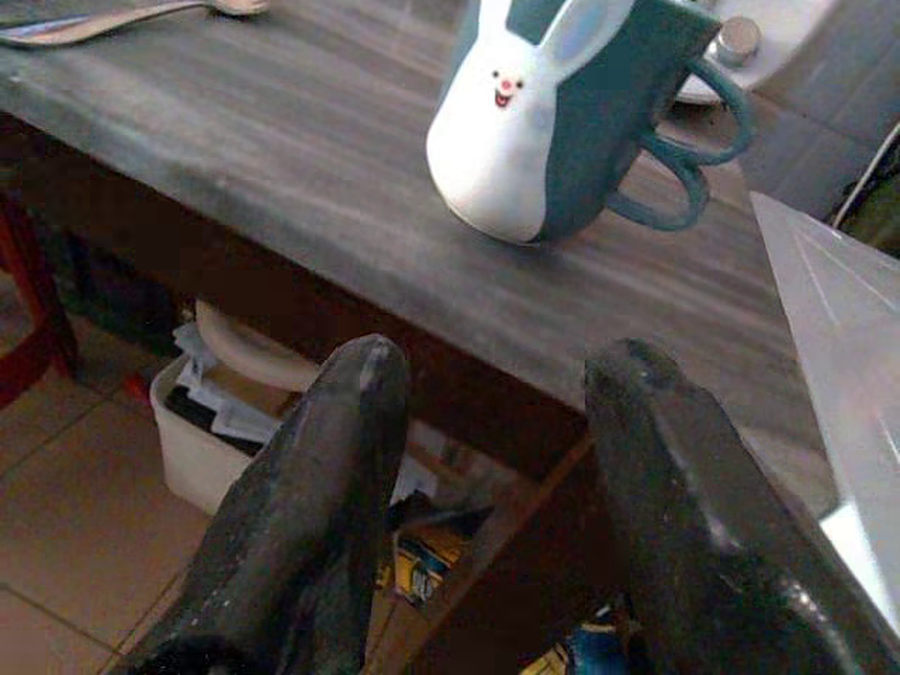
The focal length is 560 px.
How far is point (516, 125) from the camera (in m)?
0.189
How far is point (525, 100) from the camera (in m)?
0.183
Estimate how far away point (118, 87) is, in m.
0.212
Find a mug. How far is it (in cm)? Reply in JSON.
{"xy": [560, 87], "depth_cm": 17.7}
